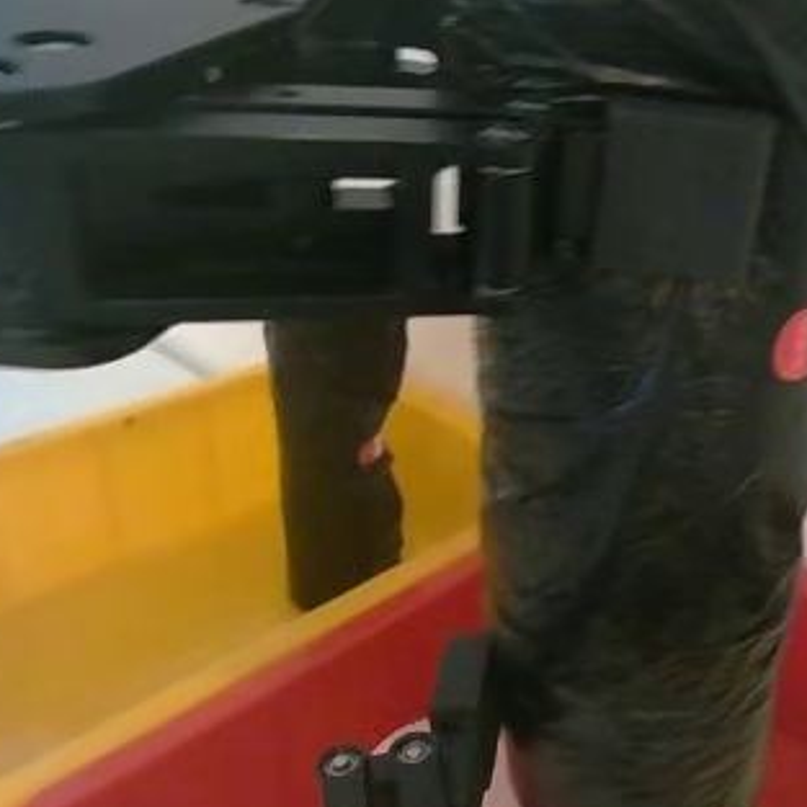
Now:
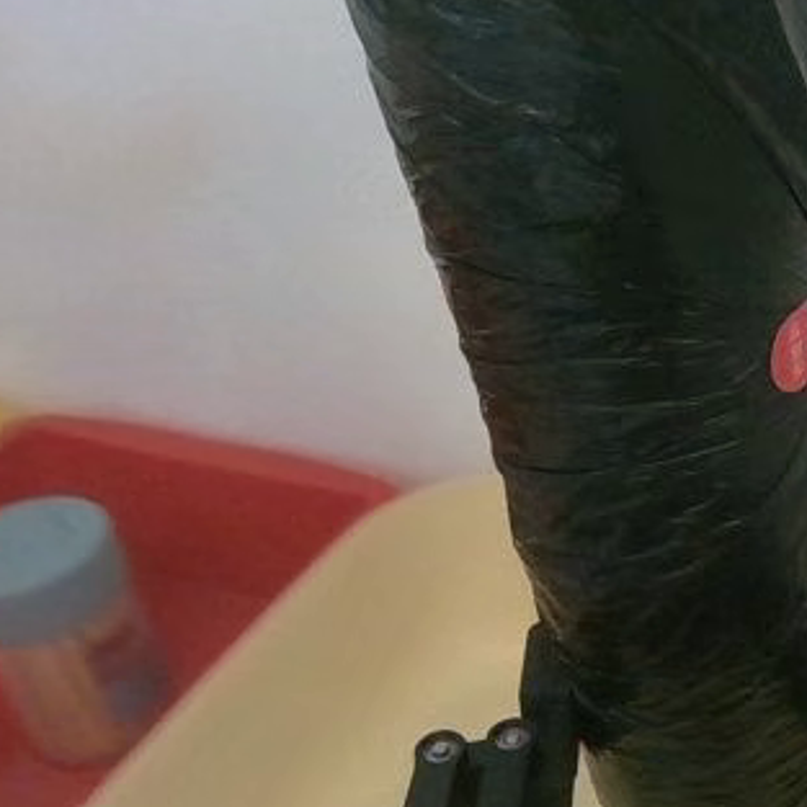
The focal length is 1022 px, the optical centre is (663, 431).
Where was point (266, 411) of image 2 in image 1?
out of view
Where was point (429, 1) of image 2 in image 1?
on the gripper
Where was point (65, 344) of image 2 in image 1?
hidden
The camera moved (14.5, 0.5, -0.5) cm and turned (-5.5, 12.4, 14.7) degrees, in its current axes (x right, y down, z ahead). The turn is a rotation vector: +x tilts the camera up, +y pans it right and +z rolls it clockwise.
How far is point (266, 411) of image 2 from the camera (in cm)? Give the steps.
In image 1: out of view, so can't triangulate
Estimated depth ~ 39.2 cm
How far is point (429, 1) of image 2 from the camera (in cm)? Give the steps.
In image 1: it moves with the camera, so can't triangulate
Estimated depth ~ 8.8 cm
